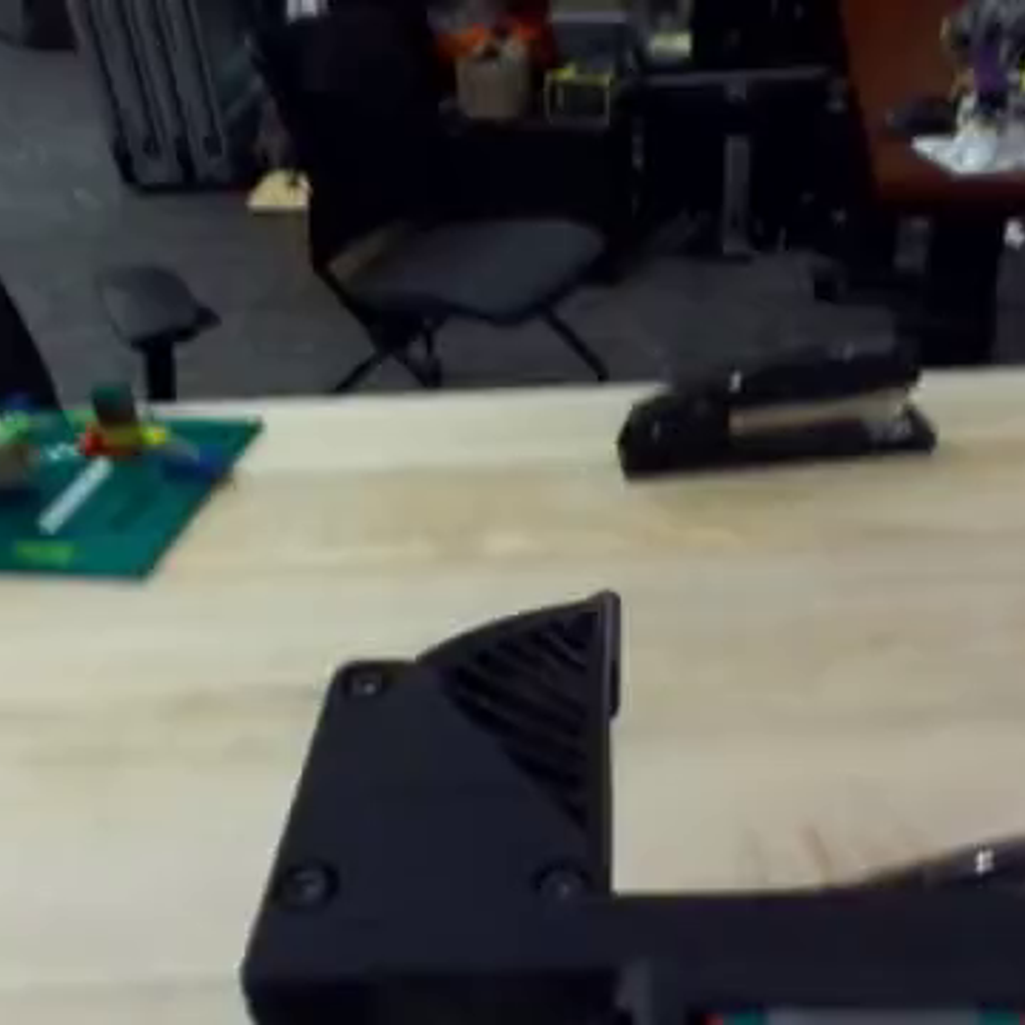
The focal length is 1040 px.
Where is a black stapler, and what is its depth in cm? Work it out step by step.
Position in the image: (798, 408)
Edge pixels: (627, 420), (905, 395)
Size in pixels = sqrt((905 - 627)^2 + (420 - 395)^2) = 279 px
Real size: about 16.2 cm
Distance from the camera = focal length * real size / size in pixels = 1040 * 16.2 / 279 = 60.4 cm
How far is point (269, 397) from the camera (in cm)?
219.3
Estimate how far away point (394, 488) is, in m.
0.539
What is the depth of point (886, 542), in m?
0.498
